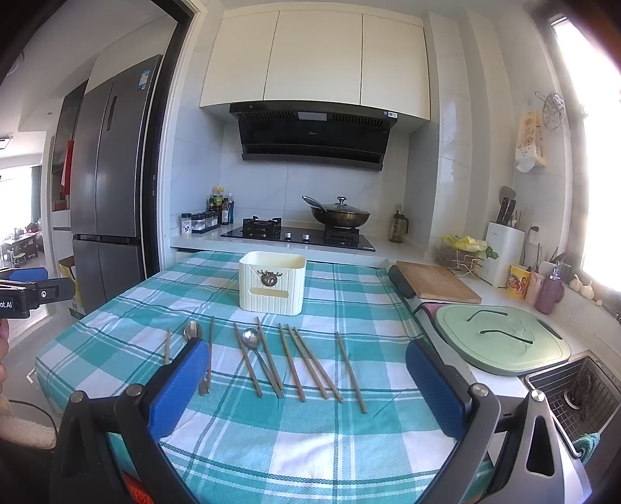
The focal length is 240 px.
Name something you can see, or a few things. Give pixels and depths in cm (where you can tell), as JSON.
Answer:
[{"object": "sink rack", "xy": [578, 392]}, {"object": "teal checked tablecloth", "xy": [311, 438], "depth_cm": 26.2}, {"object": "green lid", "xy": [501, 341], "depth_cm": 35.1}, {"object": "wok", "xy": [338, 215], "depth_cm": 113.4}, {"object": "wooden cutting board", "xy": [437, 287], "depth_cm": 63.3}, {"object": "cream utensil holder box", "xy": [273, 282], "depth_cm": 56.1}]

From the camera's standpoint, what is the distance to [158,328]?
1.484 feet

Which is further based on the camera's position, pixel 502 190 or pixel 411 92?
pixel 411 92

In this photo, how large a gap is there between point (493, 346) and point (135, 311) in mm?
829

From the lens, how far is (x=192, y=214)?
123.8cm

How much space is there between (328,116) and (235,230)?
812 mm

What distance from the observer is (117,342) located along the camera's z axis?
0.370 m

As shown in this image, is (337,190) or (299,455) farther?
(337,190)

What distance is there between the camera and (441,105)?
82.3 centimetres

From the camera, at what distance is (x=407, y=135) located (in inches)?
51.86

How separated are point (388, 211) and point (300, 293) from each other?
1153mm

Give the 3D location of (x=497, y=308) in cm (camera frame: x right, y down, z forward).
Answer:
(52.5, 11.0, 49.5)

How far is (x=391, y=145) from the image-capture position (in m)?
1.356

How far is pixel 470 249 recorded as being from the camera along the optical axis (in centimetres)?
79.6

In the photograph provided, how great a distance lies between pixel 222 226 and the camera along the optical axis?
55.39 inches

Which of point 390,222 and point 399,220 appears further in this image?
point 390,222

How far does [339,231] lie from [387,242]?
0.365 meters

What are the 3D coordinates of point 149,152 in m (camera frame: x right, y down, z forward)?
(-0.745, -0.551, 0.853)
